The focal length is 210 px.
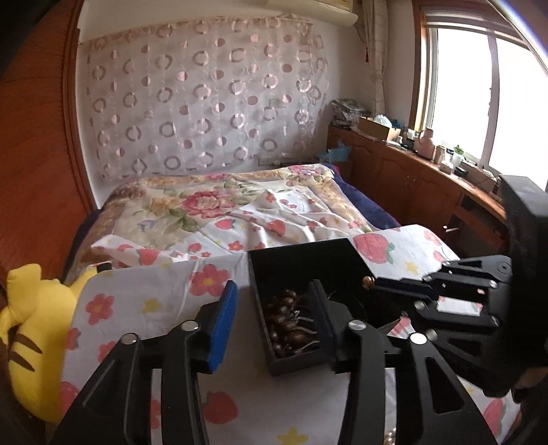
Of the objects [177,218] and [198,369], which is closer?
[198,369]

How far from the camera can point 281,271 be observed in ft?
0.815

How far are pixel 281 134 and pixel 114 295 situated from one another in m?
1.961

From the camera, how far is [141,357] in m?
0.054

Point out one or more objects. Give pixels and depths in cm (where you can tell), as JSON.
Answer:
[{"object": "yellow plush toy", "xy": [31, 325]}, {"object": "floral quilt", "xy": [219, 205], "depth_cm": 94.0}, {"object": "black open box", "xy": [301, 260], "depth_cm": 24.8}, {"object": "cluttered wooden cabinet", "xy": [428, 171], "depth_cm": 105.8}]

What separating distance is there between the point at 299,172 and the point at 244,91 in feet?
3.258

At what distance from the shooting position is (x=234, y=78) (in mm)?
1431

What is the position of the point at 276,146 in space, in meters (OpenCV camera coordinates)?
(0.030, -0.836, 1.927)

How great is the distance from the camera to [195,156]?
174.3 cm

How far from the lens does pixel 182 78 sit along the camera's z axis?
127.6 centimetres

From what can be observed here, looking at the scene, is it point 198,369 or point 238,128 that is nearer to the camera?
point 198,369

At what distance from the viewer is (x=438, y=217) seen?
3.433 feet

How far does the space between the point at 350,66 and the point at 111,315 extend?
8.283 feet

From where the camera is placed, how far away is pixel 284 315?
0.646 feet

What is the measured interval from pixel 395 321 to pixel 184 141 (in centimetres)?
193.6

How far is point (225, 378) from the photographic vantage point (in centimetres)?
16.4

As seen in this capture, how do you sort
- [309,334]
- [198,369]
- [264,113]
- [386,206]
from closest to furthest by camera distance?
[198,369]
[309,334]
[386,206]
[264,113]

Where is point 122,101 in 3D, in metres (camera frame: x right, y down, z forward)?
(-1.291, -1.115, 1.176)
